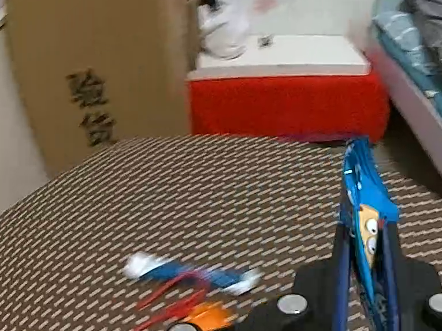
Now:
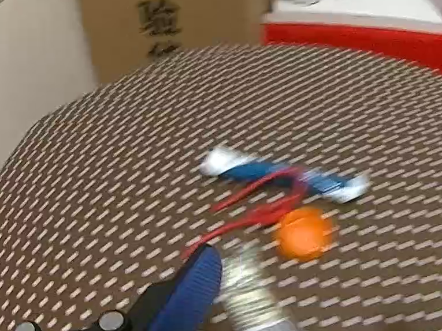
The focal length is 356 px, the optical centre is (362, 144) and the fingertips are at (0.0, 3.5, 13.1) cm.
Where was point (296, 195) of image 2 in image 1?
[201, 290]
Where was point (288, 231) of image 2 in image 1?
[198, 321]
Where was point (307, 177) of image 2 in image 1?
[209, 275]
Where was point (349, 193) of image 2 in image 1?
[243, 286]
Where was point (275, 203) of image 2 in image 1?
[187, 298]
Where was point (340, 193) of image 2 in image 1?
[236, 286]
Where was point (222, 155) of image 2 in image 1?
[141, 259]
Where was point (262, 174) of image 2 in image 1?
[175, 274]
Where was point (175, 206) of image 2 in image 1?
[110, 305]
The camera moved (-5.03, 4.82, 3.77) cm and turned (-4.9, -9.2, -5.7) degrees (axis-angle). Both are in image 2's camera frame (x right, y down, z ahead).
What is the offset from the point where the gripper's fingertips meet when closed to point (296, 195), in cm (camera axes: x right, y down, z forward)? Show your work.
Match in image 1: (201, 290)
Lens distortion: too large to triangulate
Estimated depth ≈ 22.0 cm
Right of the camera = (x - centre x) * depth / focal length = (296 - 362) * 22.0 / 356 = -4.1 cm
Down from the camera = (y - centre y) * depth / focal length = (195 - 144) * 22.0 / 356 = 3.2 cm
Offset = (right, down, depth) - fingertips = (-4.1, 3.2, 22.0) - (0.0, 3.5, 13.1) = (-4.1, -0.3, 8.9) cm
Would closing now pinch that exact spot? no
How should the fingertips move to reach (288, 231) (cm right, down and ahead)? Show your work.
Match in image 1: (198, 321)
Lens distortion: too large to triangulate
Estimated depth ≈ 20.0 cm
Right of the camera ≈ -4.3 cm
Down from the camera ≈ 5.1 cm
Offset = (right, down, depth) - fingertips = (-4.3, 5.1, 20.0) - (0.0, 3.5, 13.1) = (-4.3, 1.6, 6.9) cm
Would closing now pinch that exact spot? no
